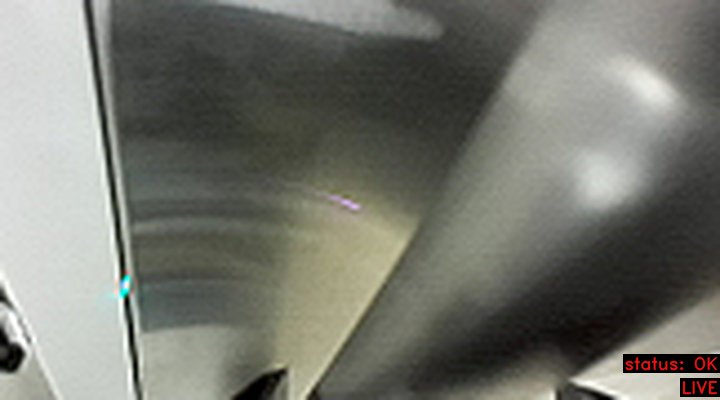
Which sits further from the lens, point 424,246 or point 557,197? point 424,246
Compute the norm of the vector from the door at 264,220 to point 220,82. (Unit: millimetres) 75 mm
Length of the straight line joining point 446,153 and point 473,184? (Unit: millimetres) 27 mm
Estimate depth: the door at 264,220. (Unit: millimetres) 187 mm
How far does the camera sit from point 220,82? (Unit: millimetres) 128 mm
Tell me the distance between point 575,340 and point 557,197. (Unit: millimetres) 110 mm
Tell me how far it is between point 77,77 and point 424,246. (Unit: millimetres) 161 mm
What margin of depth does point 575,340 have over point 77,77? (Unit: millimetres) 116 mm
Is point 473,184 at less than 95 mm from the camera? no
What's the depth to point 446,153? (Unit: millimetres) 164 mm
